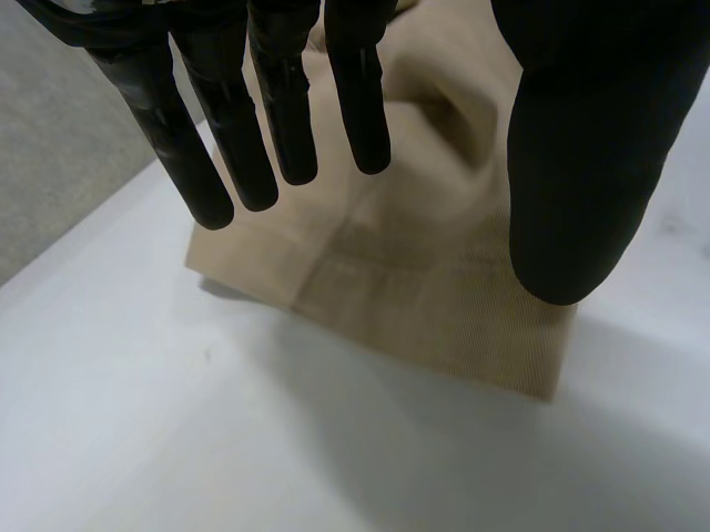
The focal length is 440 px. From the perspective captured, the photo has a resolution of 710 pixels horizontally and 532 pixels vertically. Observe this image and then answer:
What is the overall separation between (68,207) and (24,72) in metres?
0.17

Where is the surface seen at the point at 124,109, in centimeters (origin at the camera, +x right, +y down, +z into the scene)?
(-32.6, -22.7, 60.9)

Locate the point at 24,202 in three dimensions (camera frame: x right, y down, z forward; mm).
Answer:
(-434, -89, 566)

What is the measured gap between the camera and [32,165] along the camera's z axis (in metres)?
0.56

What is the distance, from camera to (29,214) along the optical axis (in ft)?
1.87

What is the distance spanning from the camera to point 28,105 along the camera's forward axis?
54.5 centimetres

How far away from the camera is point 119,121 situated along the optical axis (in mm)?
609

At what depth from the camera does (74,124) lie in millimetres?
579

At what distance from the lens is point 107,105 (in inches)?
23.45

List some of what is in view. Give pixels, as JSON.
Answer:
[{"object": "hem", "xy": [422, 266]}]

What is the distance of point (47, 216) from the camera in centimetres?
58.4

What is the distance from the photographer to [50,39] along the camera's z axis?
54.5 cm
